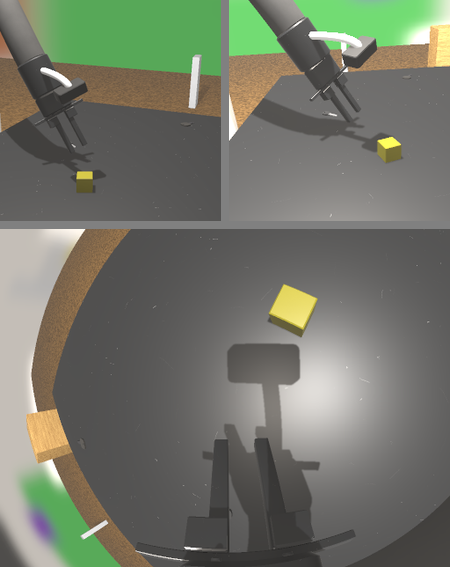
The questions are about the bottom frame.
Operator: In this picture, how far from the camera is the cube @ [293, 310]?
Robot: 0.126 m
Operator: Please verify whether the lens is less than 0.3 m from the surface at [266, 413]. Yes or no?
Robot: yes
